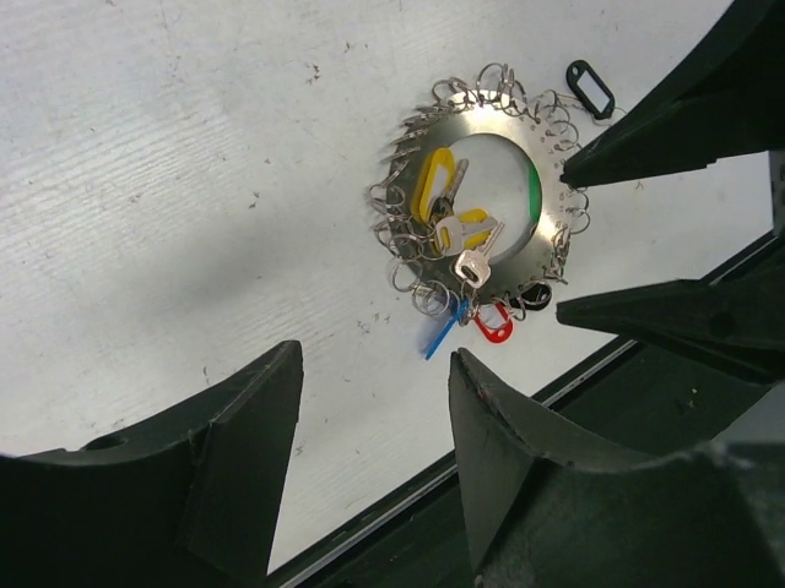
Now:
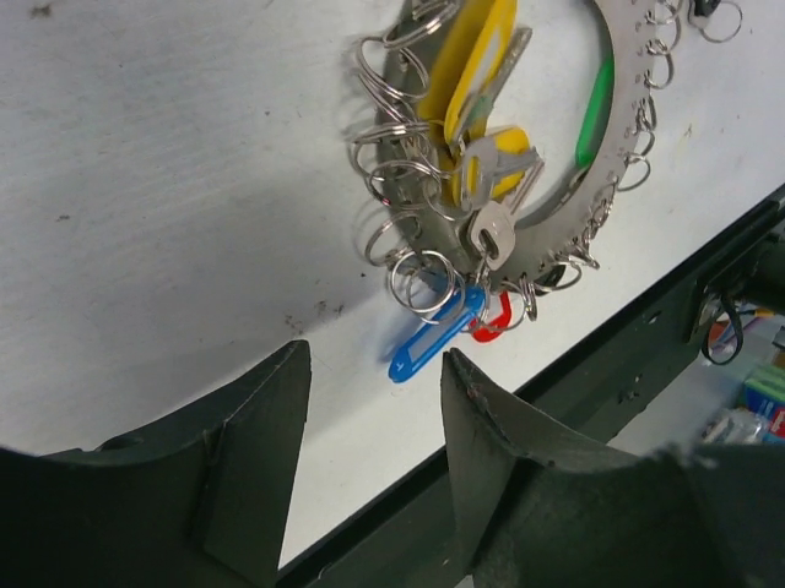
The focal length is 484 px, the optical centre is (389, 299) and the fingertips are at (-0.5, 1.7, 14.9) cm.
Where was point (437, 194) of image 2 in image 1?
[426, 249]
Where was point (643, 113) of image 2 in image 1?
[570, 183]
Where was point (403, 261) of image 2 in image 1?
[420, 288]
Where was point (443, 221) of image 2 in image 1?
[436, 263]
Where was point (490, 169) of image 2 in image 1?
[458, 232]
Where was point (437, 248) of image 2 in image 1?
[437, 278]
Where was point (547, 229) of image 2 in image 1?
[518, 262]
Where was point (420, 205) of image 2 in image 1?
[417, 256]
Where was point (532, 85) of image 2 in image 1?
[482, 185]
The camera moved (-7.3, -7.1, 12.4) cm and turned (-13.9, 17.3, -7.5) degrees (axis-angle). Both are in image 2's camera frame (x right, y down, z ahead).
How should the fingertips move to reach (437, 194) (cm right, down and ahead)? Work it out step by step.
Match in image 1: (426, 249)
Lens distortion: small
Corrected for the turn = (426, 249) rotated by (13.9, -17.3, 7.5) degrees = (291, 117)
Parallax in x = 291 - 437 = -146 px
Pixels from centre = 291 - 389 = -98 px
Depth = (focal length × move right - pixels from centre × move ahead) / parallax = (484 × (-7.3) - (-98) × 12.4) / (-146) = (-3533.2 - (-1215.2)) / (-146) = -2318 / (-146) = 15.9 cm
Right of the camera = (x - centre x) × depth / focal length = (437 - 389) × 15.9 / 484 = 1.6 cm
Down from the camera = (y - centre y) × depth / focal length = (194 - 299) × 15.9 / 484 = -3.4 cm
Offset = (right, down, depth) - fingertips = (1.6, -3.4, 15.9) - (-0.5, 1.7, 14.9) = (2.1, -5.1, 1.0) cm
Between the fingers? no
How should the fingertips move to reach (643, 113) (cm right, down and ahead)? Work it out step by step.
Match in image 1: (570, 183)
Lens distortion: small
Corrected for the turn = (570, 183) rotated by (13.9, -17.3, 7.5) degrees = (445, 78)
Parallax in x = 445 - 643 = -198 px
Pixels from centre = 445 - 389 = 56 px
Depth = (focal length × move right - pixels from centre × move ahead) / parallax = (484 × (-7.3) - 56 × 12.4) / (-198) = (-3533.2 - 694.4) / (-198) = -4227.6 / (-198) = 21.4 cm
Right of the camera ≈ 11.4 cm
Down from the camera ≈ -8.3 cm
Offset = (right, down, depth) - fingertips = (11.4, -8.3, 21.4) - (-0.5, 1.7, 14.9) = (11.9, -10.0, 6.5) cm
Between the fingers? no
